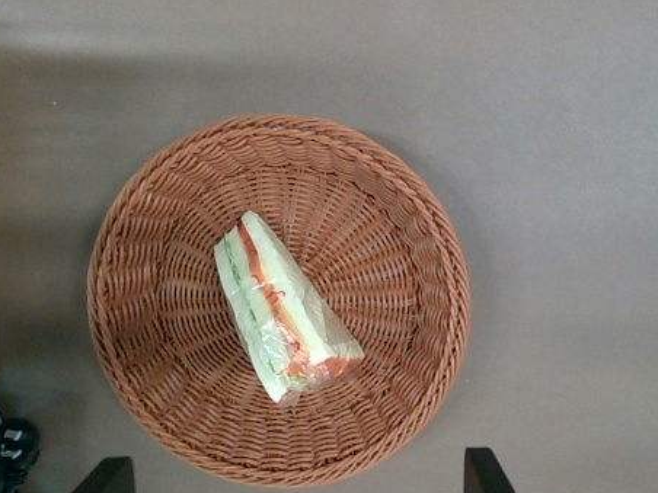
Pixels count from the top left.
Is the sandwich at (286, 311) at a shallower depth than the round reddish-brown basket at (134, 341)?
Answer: yes
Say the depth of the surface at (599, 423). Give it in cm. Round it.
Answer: 49 cm
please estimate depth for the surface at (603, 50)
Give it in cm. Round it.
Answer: 45 cm
